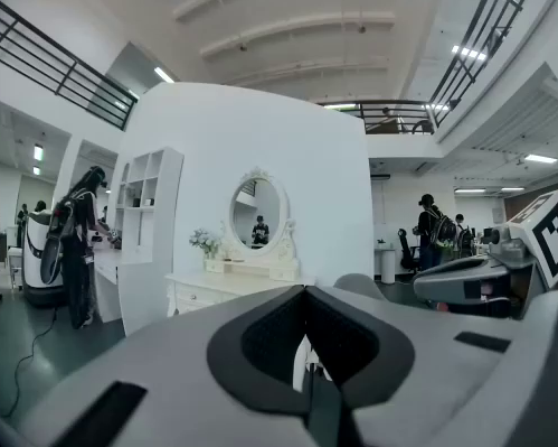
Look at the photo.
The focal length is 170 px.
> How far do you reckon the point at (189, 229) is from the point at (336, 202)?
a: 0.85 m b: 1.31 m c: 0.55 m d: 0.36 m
b: 1.31 m
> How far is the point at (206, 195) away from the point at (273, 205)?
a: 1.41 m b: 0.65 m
b: 0.65 m
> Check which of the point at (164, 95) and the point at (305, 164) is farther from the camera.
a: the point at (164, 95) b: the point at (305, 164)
a: the point at (164, 95)
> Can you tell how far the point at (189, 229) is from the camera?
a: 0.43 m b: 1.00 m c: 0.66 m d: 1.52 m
d: 1.52 m
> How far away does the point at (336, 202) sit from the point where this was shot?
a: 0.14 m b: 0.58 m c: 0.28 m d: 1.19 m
d: 1.19 m
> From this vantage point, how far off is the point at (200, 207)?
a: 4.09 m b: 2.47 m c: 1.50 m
c: 1.50 m
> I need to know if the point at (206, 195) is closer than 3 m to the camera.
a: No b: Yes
b: Yes
